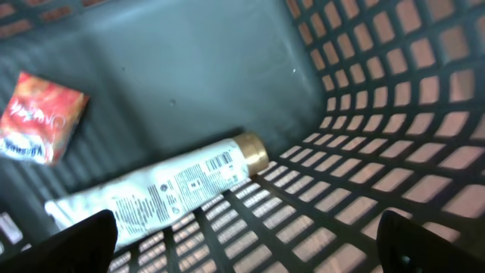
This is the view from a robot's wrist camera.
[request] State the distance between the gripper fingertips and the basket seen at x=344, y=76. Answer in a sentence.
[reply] From the end effector fingertips to the basket seen at x=344, y=76 it is 24.7 centimeters.
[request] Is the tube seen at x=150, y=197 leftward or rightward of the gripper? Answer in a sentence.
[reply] To line up with the tube seen at x=150, y=197, the gripper must shift left.
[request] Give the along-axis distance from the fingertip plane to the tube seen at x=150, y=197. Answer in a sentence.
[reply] Along the gripper's pointing direction, the tube seen at x=150, y=197 lies ahead of the fingertips by 11.7 centimeters.
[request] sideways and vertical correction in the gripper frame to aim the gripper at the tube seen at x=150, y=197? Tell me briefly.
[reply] You'd move 9.0 centimeters left and 8.5 centimeters down.
